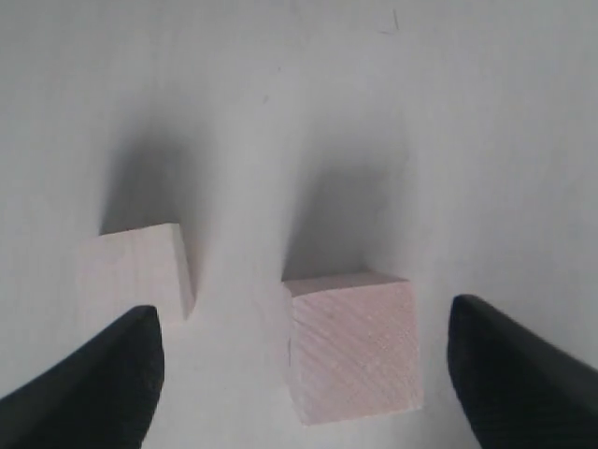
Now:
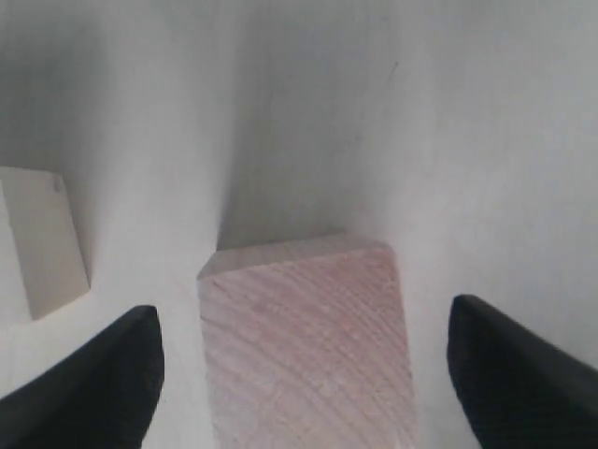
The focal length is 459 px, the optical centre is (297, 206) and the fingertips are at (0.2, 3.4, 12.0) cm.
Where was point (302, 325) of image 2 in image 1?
[356, 328]
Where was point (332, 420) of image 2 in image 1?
[371, 387]
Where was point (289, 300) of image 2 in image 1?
[348, 312]
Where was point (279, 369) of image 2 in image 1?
[341, 354]
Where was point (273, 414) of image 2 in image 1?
[337, 382]
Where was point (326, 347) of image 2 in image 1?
[369, 342]
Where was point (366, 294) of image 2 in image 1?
[394, 310]
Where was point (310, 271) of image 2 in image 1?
[361, 295]
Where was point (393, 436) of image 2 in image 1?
[408, 398]
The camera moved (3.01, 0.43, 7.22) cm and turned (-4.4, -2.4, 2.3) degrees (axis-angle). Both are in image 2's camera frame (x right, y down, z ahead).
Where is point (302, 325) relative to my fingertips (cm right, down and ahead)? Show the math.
In image 1: (356, 328)
Lens distortion: small
With the camera's turn undone = (356, 328) rotated by (4.4, 2.4, -2.3) degrees = (379, 289)
Shift in x = 379 - 302 = 77 px
Pixels from centre = 379 - 297 = 82 px
Depth = (focal length * move right - pixels from centre * move ahead) / shift = (459 * 3.01 - 82 * 7.22) / 77 = (1381.59 - 592.04) / 77 = 789.55 / 77 = 10.3 cm
Right of the camera = (x - centre x) * depth / focal length = (302 - 297) * 10.3 / 459 = 0.1 cm
Down from the camera = (y - centre y) * depth / focal length = (325 - 206) * 10.3 / 459 = 2.7 cm
From the fingertips = (right, down, depth) - fingertips = (0.1, 2.7, 10.3) - (0.2, 3.4, 12.0) = (-0.1, -0.7, -1.7) cm
Would the fingertips close on that exact spot? maybe
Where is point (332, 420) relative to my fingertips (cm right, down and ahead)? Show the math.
In image 1: (371, 387)
Lens distortion: small
With the camera's turn undone = (371, 387) rotated by (4.4, 2.4, -2.3) degrees = (395, 345)
Shift in y = 345 - 420 = -75 px
Pixels from centre = 345 - 206 = 139 px
Depth = (focal length * move down - pixels from centre * move ahead) / shift = (459 * 0.43 - 139 * 7.22) / (-75) = (197.37 - 1003.58) / (-75) = -806.21 / (-75) = 10.7 cm
Right of the camera = (x - centre x) * depth / focal length = (332 - 297) * 10.7 / 459 = 0.8 cm
Down from the camera = (y - centre y) * depth / focal length = (420 - 206) * 10.7 / 459 = 5.0 cm
From the fingertips = (right, down, depth) - fingertips = (0.8, 5.0, 10.7) - (0.2, 3.4, 12.0) = (0.6, 1.6, -1.3) cm
Would the fingertips close on that exact spot? yes
